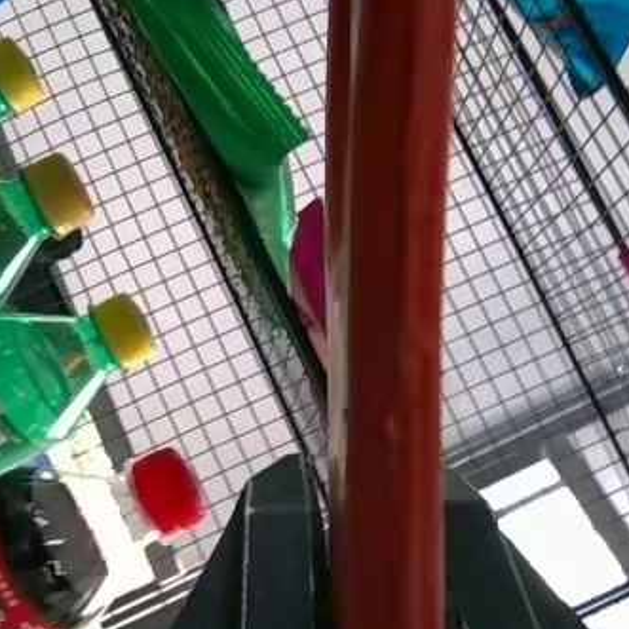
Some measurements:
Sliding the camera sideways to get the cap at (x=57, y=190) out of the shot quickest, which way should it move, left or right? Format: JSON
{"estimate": "right"}

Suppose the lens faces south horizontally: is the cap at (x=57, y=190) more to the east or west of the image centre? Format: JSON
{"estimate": "east"}

